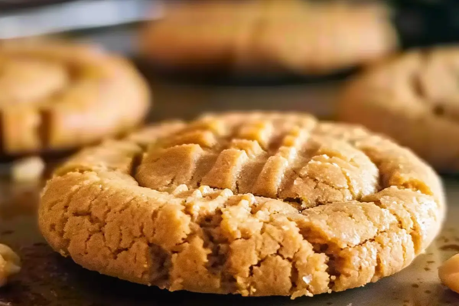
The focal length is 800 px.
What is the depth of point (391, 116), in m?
0.179
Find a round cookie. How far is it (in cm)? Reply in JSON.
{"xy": [245, 206], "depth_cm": 12.8}
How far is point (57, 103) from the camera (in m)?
0.183
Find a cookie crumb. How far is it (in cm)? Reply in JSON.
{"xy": [28, 169], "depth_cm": 17.7}
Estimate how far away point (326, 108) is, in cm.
21.8
